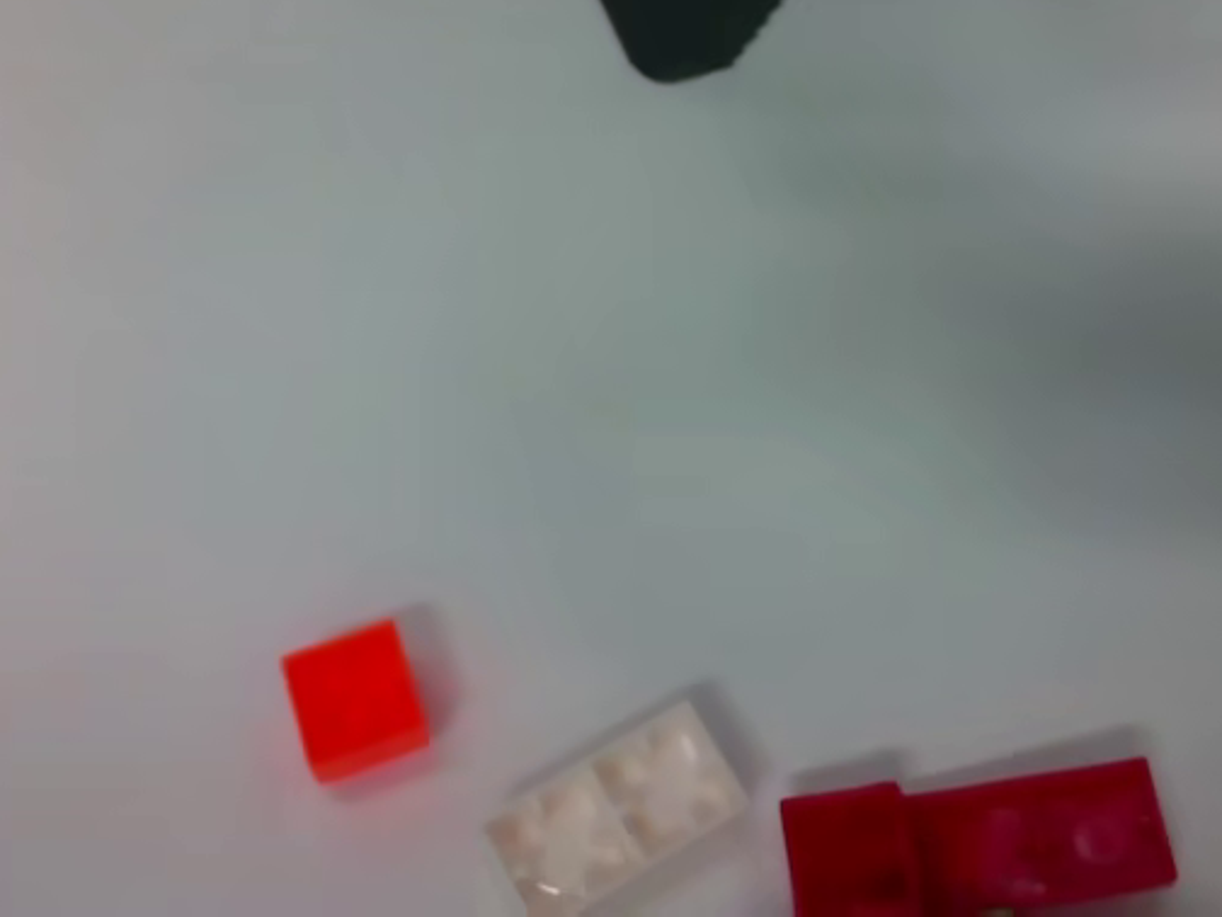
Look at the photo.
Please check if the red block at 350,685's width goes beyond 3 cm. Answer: nope
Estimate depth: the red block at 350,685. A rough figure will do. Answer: 20 cm
